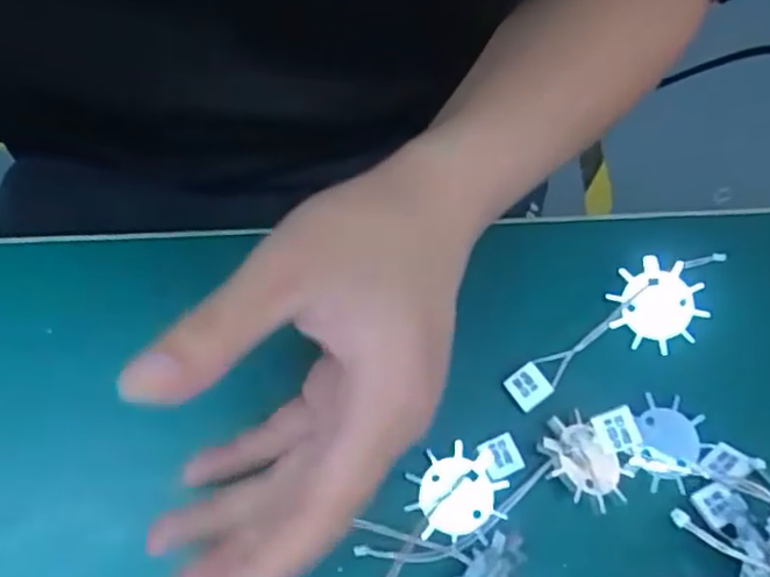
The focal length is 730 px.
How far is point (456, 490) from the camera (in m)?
0.289
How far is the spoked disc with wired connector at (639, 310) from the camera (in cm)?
31.2
